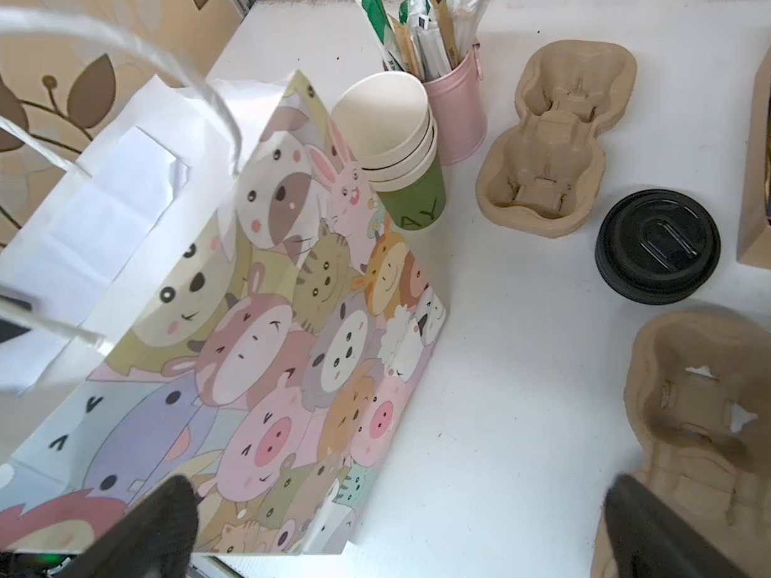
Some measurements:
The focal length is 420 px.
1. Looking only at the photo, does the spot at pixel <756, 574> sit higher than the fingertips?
No.
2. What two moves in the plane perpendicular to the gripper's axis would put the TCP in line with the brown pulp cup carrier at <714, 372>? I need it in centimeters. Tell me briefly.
Move 24 cm to the right and 13 cm down.
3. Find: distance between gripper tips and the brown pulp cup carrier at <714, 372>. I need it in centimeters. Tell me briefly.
34 cm from the fingertips.
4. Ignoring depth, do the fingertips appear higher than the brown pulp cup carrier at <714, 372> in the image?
No.
